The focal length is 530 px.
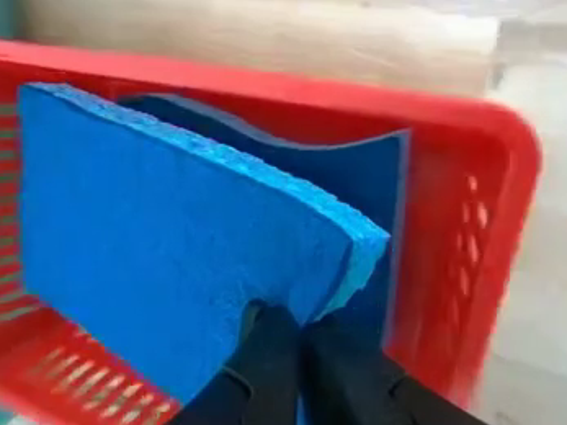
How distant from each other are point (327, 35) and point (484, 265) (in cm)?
8.5

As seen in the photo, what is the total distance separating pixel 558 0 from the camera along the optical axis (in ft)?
0.414

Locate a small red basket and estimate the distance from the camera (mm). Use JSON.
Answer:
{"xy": [510, 187], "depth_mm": 85}

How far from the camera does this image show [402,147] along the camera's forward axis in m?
0.127

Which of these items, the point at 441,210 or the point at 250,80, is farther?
the point at 441,210

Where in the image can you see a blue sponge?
[167, 236]

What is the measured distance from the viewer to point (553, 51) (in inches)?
5.09

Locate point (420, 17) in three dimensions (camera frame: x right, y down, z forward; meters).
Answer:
(0.034, -0.049, 0.139)

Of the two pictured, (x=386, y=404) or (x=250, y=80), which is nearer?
(x=386, y=404)

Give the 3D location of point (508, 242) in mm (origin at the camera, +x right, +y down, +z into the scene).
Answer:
(36, 5, 88)

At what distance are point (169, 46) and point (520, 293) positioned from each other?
128 millimetres

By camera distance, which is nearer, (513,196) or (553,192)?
(513,196)

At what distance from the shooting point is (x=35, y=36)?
0.192 meters

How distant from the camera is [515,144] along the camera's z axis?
0.274 ft

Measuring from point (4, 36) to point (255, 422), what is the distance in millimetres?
178

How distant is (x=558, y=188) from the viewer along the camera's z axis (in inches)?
5.36

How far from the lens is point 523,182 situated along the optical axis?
8.5 cm

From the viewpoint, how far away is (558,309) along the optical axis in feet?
0.469

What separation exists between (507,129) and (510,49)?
5.9 centimetres
